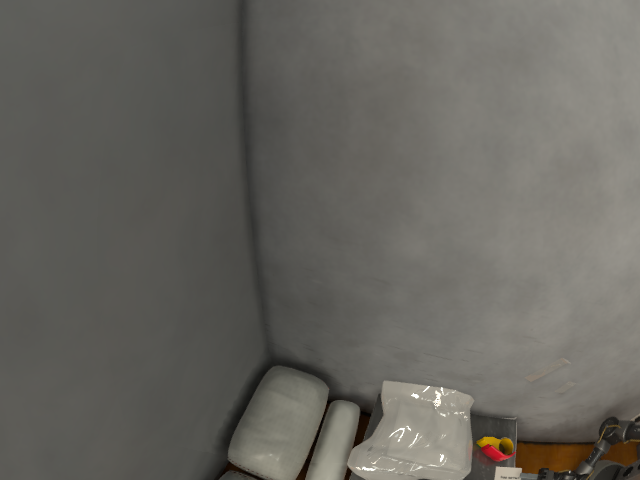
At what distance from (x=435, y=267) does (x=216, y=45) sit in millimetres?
612

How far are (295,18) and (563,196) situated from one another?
578 mm

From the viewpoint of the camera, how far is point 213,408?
701 mm

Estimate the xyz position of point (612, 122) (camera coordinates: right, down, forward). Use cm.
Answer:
(50.3, -20.2, 26.9)

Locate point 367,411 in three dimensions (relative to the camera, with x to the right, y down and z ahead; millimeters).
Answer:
(214, 773, 1107)

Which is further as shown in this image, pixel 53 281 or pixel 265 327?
pixel 265 327

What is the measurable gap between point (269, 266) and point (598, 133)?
2.680 ft

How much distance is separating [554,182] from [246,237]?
0.69 meters

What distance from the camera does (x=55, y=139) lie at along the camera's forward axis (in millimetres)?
201

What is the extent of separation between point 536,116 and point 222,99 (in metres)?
0.55

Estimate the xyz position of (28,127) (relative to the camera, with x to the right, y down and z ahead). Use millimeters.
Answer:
(-299, -115, 163)

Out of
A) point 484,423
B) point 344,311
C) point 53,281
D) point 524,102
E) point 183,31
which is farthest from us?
point 484,423

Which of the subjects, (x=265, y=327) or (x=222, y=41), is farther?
(x=265, y=327)

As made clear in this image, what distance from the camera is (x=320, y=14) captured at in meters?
0.37

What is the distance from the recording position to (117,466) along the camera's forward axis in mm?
332

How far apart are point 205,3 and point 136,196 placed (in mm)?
330

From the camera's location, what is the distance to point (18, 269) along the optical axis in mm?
184

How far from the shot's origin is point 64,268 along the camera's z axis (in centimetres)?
24.9

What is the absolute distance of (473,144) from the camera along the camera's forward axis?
0.41m

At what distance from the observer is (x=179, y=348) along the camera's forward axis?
515 millimetres

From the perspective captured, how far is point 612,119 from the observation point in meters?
0.27

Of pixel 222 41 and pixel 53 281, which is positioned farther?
pixel 222 41

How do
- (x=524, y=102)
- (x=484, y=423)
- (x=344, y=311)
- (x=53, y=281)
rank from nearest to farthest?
(x=53, y=281), (x=524, y=102), (x=344, y=311), (x=484, y=423)
